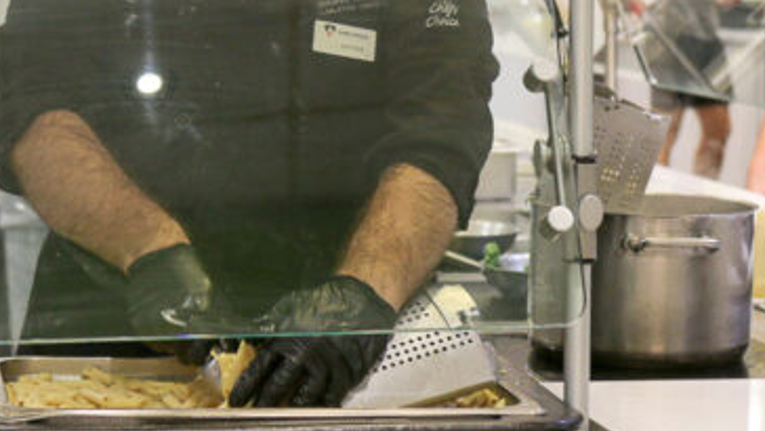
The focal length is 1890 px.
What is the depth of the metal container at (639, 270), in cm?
229.3
